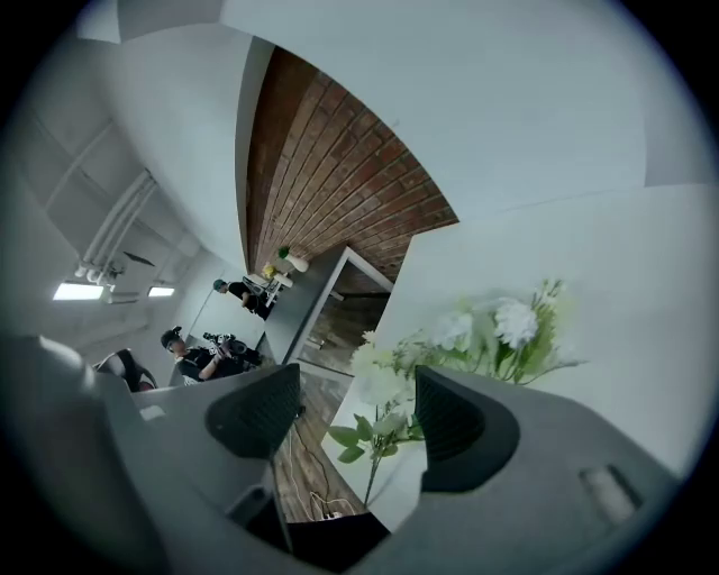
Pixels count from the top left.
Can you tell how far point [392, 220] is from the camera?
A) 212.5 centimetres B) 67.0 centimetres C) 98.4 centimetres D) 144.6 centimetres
B) 67.0 centimetres
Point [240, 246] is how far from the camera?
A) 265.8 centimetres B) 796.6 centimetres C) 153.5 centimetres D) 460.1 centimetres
C) 153.5 centimetres
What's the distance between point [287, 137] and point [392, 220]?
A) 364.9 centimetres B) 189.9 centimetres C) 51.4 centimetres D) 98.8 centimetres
C) 51.4 centimetres
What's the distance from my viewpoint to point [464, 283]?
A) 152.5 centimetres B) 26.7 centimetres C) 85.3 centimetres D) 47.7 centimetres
B) 26.7 centimetres
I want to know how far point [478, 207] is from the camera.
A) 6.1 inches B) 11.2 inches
B) 11.2 inches
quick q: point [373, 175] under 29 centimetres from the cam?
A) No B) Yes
A) No
